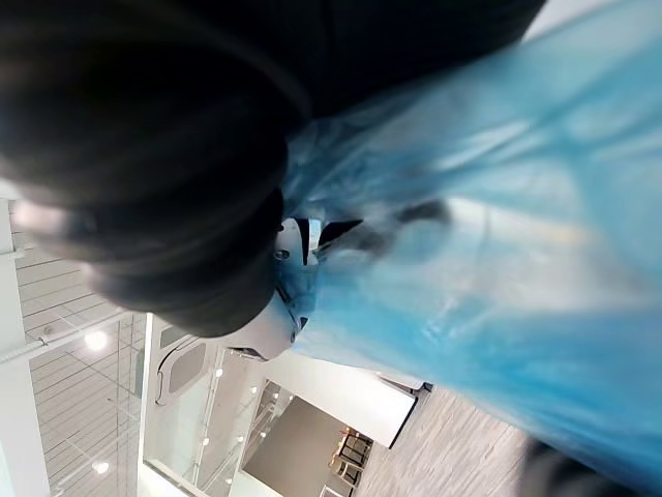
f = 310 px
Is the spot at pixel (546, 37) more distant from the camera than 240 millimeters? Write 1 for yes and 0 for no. 0
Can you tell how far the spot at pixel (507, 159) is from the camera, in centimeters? 10.0 centimeters.
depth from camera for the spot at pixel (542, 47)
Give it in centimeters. 12.1 centimeters.
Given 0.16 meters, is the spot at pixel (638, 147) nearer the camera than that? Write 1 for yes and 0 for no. 1
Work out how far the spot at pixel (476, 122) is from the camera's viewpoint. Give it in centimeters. 8.4 centimeters.
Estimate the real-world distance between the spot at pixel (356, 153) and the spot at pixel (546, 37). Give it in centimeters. 11.0 centimeters.
